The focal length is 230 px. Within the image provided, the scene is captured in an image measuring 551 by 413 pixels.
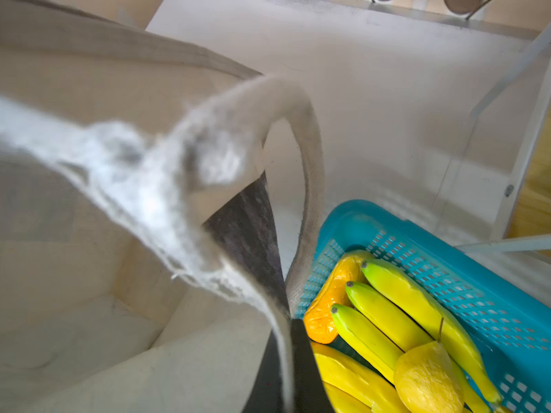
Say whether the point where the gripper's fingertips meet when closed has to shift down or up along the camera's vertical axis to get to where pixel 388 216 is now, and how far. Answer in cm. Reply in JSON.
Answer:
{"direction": "up", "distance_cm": 3.9}

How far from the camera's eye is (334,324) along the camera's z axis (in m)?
0.268

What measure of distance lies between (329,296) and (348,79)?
0.326m

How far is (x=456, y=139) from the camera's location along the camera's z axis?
31.3 cm

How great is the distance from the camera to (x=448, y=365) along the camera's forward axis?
20.9cm

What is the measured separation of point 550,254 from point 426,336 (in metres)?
0.148

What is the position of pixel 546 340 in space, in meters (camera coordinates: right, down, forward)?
(0.222, 0.103, 0.179)

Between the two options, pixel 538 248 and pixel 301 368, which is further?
pixel 538 248

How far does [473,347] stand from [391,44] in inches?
16.46

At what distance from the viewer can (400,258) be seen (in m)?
0.250

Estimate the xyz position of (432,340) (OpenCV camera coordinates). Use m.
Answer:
(0.166, 0.133, 0.239)

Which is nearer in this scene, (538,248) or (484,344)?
(538,248)

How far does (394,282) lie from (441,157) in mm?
193

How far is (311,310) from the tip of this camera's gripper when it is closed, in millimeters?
198

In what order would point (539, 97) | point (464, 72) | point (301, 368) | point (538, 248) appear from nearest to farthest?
point (301, 368) → point (538, 248) → point (539, 97) → point (464, 72)

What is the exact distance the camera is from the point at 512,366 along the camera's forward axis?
0.757ft

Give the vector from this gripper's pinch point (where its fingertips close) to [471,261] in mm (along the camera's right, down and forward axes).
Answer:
(165, -4, 96)

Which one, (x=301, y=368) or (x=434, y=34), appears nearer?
(x=301, y=368)

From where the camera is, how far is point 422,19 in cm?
37.5

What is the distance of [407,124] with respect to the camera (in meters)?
0.338

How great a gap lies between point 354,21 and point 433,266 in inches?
16.35

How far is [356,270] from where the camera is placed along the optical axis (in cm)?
26.6

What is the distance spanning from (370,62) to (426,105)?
11.7 centimetres

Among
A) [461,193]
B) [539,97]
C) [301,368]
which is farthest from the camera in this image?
[461,193]

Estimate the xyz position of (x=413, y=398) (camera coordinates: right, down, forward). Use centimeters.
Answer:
(12.3, 16.0, 20.4)

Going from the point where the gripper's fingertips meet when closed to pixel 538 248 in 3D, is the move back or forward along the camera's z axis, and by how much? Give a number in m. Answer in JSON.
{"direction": "forward", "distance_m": 0.028}

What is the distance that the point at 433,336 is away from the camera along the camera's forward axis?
240mm
